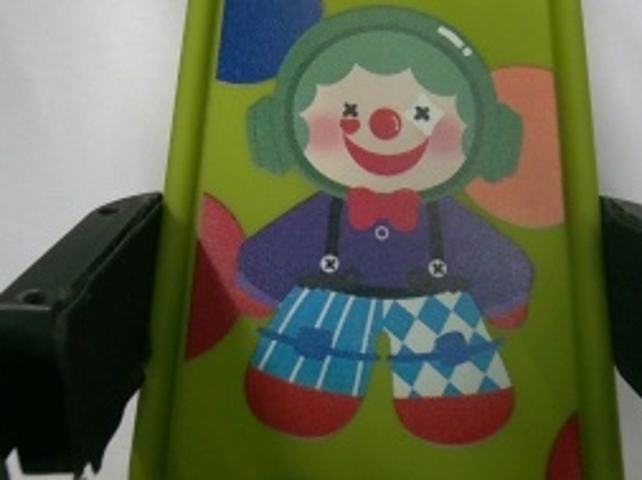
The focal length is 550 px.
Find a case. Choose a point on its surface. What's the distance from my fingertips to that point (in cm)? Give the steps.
Where the fingertips would meet: at (362, 225), depth ≈ 11.2 cm
Case: at (379, 194), depth ≈ 8.1 cm
Ahead = object depth − fingertip depth = 8.1 − 11.2 = -3.1 cm
Right of the fingertips ≈ 0.0 cm
Down from the fingertips ≈ -0.7 cm
Distance = √(ahead² + right² + down²) = √((-3.1)² + 0.0² + (-0.7)²) = 3.2 cm
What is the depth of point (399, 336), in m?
0.075
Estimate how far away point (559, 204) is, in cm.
8.0
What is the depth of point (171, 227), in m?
0.080
